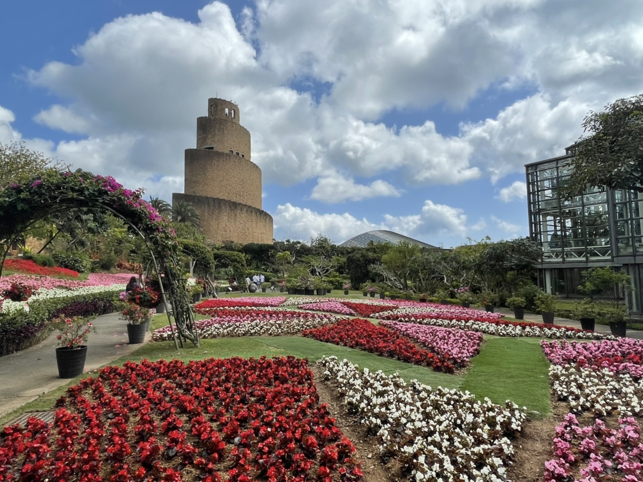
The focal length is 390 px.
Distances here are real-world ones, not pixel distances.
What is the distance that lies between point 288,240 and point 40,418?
39457mm

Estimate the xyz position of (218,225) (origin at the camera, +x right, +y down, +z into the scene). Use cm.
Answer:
(-1376, -205, 5143)

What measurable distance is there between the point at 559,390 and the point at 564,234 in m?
20.2

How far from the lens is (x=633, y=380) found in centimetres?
522

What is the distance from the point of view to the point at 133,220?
7330 mm

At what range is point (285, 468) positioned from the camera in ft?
9.94

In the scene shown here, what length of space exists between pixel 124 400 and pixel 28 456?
125 centimetres

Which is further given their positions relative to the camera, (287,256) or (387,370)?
(287,256)

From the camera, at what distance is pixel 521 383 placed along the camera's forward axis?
5118mm

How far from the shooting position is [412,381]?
4.83 metres

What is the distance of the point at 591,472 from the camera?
2927mm

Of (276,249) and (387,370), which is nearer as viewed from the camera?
(387,370)

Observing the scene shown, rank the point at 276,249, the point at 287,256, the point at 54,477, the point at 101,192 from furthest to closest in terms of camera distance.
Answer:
the point at 276,249 > the point at 287,256 > the point at 101,192 > the point at 54,477

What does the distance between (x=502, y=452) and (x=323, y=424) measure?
156 cm

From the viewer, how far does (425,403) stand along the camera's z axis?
13.6 feet

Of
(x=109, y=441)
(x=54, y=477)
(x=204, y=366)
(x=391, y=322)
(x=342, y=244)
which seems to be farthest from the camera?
(x=342, y=244)

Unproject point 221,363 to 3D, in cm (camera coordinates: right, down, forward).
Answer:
(-148, 182, 572)

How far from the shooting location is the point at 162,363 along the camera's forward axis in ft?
18.6

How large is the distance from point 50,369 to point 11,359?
1381 millimetres

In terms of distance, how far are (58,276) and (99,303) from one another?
8.51 meters

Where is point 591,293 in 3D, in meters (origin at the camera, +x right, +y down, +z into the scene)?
(13.00, 2.53, 18.57)

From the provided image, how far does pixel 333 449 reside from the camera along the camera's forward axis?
309 cm

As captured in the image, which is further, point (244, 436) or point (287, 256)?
point (287, 256)
